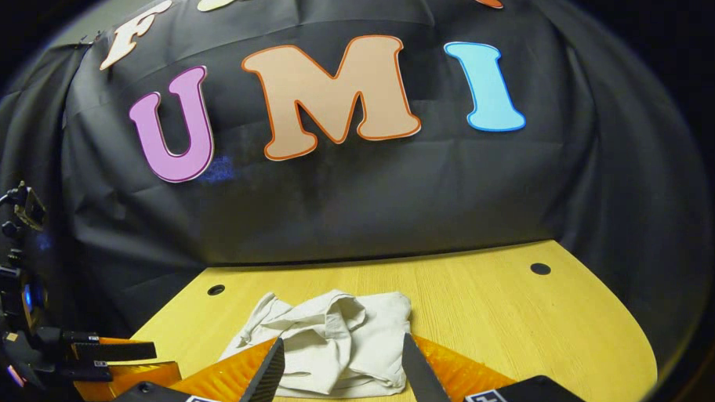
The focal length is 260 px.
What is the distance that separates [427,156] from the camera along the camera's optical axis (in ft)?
1.841

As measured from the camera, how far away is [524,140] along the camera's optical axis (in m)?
0.522

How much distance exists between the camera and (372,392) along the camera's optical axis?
0.828ft

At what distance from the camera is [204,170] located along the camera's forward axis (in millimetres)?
522

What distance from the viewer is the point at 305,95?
1.636ft

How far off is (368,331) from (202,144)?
1.801 ft

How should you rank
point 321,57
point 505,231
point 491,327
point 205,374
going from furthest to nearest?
1. point 505,231
2. point 321,57
3. point 491,327
4. point 205,374

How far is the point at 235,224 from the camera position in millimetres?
625

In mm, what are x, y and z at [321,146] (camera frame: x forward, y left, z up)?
(552, 78, 140)

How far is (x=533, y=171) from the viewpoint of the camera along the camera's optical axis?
1.774 feet

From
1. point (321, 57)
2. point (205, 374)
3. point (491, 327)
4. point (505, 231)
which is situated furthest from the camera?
point (505, 231)

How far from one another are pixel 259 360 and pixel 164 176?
0.672 metres

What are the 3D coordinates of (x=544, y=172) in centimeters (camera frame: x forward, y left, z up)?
(53.9, -50.6, 11.0)

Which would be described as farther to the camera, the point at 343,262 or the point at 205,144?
the point at 343,262

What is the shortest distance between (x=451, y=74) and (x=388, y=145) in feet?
0.866

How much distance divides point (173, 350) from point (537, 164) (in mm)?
1024

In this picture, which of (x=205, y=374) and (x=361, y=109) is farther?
(x=361, y=109)

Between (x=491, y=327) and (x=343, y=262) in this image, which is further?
(x=343, y=262)

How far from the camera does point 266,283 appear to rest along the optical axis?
0.616 m

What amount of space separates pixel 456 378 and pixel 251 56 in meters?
0.667

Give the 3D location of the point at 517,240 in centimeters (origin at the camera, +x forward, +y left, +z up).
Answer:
(61.1, -46.7, -11.1)

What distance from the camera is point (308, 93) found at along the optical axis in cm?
49.8

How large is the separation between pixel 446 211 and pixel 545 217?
0.326 meters
